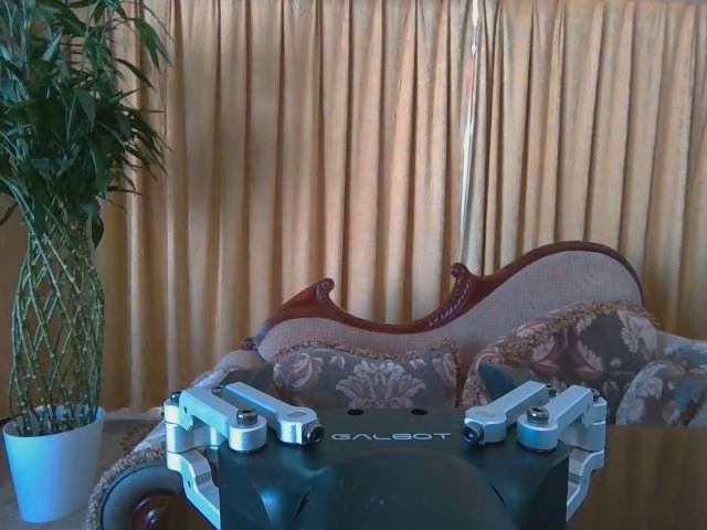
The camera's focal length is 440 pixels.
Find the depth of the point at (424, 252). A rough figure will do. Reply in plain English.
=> 234 cm or so.
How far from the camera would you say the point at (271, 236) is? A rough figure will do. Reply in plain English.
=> Approximately 234 cm.
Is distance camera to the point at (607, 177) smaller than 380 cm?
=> Yes
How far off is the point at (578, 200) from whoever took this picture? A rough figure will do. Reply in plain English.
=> 239 cm or so.
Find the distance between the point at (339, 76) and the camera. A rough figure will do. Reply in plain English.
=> Close to 226 cm.
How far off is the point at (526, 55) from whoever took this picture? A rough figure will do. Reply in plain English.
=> Close to 231 cm.
